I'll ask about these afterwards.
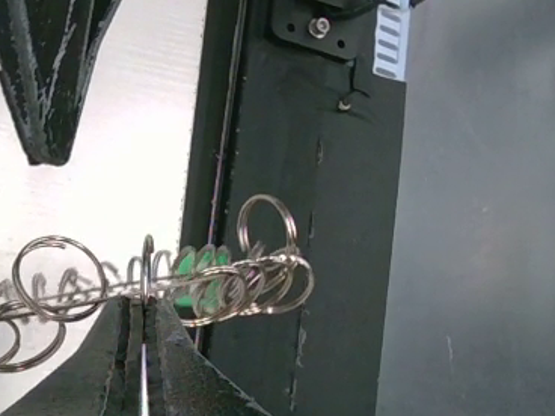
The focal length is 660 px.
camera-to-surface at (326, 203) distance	45.0cm
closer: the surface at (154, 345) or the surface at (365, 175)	the surface at (154, 345)
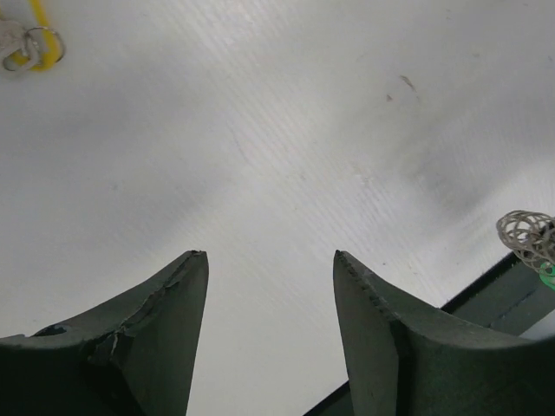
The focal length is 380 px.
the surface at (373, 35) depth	22.9cm
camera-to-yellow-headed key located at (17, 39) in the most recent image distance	17.4cm
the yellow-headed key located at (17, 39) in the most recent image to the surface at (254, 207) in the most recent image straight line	15.7cm
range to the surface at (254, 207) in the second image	25.8cm
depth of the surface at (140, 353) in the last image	7.6cm
